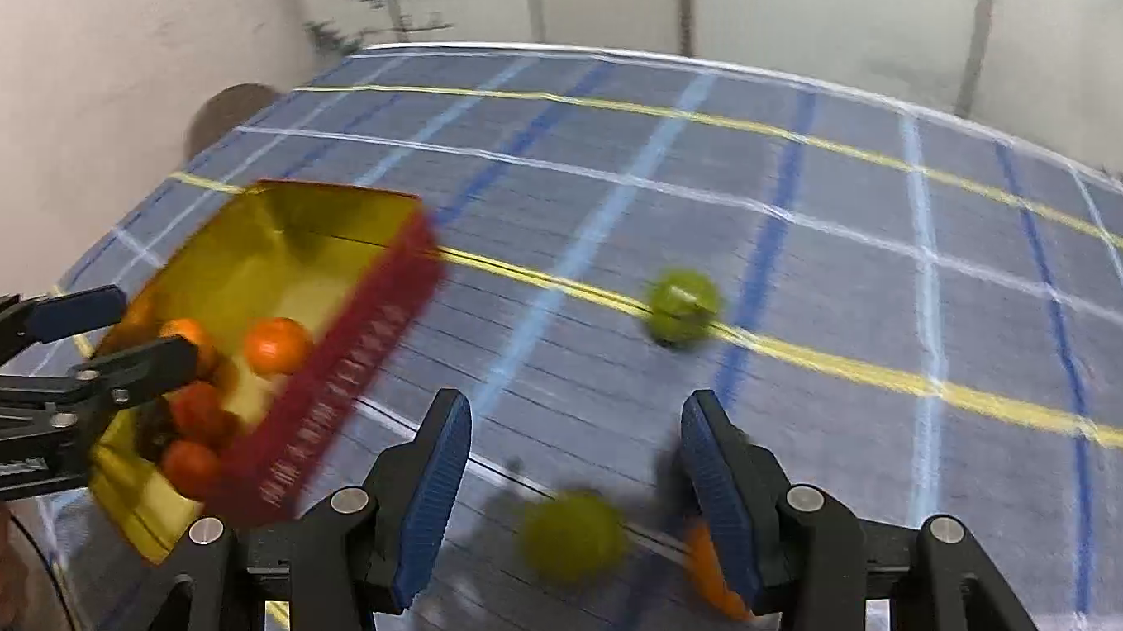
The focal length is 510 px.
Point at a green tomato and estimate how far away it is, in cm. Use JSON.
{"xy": [685, 300], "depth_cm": 22.4}
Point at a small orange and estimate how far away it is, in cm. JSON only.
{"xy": [207, 359], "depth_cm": 24.9}
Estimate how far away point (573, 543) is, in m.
0.15
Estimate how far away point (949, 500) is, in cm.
15.8
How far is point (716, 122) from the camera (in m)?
0.40
